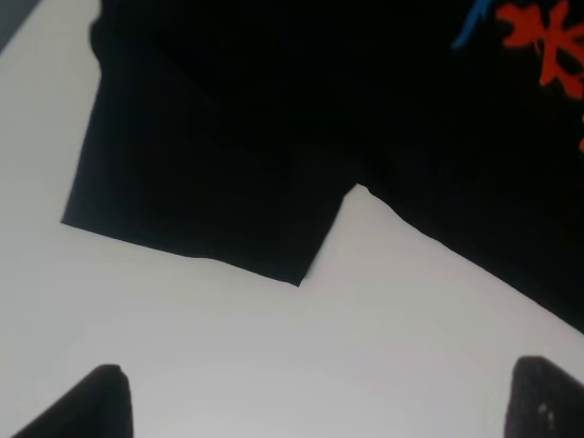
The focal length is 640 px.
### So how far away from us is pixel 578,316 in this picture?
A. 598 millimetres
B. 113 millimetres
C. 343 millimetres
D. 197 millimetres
C. 343 millimetres

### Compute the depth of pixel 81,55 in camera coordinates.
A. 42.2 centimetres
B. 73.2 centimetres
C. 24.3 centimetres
A. 42.2 centimetres

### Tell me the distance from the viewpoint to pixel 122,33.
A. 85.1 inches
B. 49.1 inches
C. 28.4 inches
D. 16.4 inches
D. 16.4 inches

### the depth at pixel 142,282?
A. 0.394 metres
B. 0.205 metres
A. 0.394 metres

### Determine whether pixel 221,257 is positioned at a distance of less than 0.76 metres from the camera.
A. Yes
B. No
A. Yes

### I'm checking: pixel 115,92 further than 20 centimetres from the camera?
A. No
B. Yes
B. Yes

